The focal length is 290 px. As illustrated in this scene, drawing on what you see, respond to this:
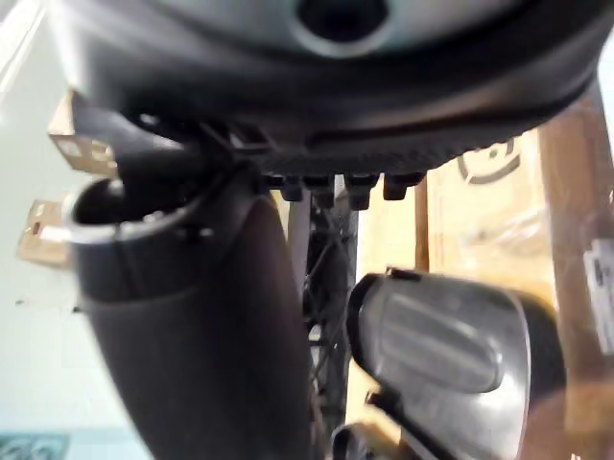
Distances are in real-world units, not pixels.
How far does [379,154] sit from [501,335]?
0.194 metres

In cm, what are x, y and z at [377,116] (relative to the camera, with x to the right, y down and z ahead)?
(1.2, -2.2, 5.3)

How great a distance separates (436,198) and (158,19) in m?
0.307

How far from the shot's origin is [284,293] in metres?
0.064

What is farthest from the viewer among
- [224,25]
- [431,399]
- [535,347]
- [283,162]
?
[431,399]

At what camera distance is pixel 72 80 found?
5.1 centimetres

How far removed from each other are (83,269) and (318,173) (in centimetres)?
5.4

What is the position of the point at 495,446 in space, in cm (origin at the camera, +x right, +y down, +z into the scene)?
(12.1, 14.0, 19.1)

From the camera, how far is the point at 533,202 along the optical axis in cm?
21.8

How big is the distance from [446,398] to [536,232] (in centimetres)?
14.6

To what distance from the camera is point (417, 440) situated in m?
0.244

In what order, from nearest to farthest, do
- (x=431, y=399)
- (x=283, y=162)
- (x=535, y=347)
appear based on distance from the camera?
(x=283, y=162) < (x=535, y=347) < (x=431, y=399)

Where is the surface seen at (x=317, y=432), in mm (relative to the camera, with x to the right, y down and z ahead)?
(1, 58, 86)

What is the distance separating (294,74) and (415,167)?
44mm

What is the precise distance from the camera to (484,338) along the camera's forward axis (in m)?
0.211

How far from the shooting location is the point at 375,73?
0.155 feet

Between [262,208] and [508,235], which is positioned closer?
[262,208]

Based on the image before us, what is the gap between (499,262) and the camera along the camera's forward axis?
9.11 inches

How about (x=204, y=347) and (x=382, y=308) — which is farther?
(x=382, y=308)

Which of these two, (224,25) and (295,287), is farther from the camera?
(295,287)

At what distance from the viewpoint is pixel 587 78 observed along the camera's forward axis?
54 mm

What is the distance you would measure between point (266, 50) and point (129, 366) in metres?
0.057

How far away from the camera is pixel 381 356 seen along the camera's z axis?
305 millimetres
